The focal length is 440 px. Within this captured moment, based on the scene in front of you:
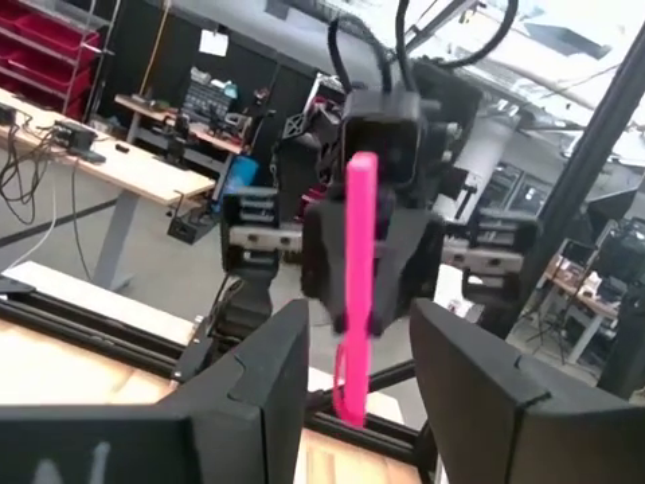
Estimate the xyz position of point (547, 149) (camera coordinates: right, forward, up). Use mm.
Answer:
(2533, 4871, 1037)

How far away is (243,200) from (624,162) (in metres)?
5.77

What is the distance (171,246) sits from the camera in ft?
11.18

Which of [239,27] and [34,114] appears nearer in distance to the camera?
[34,114]

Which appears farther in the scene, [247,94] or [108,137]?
[247,94]

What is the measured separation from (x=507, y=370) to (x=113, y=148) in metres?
2.48

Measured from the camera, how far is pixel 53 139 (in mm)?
1767

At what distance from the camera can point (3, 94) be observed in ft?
6.92

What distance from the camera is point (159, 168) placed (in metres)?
2.24

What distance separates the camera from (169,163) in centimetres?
242.1

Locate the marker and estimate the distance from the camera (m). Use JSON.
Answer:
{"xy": [359, 256], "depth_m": 0.166}

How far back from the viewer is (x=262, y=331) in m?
0.08

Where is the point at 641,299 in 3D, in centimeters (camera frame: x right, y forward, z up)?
(51.0, 68.6, -9.1)

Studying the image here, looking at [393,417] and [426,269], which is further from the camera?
[393,417]

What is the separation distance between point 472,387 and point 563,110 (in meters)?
5.61

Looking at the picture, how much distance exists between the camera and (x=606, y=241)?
16.262 feet

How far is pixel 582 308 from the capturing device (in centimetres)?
513.3

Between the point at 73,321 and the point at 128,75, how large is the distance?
428.3 centimetres
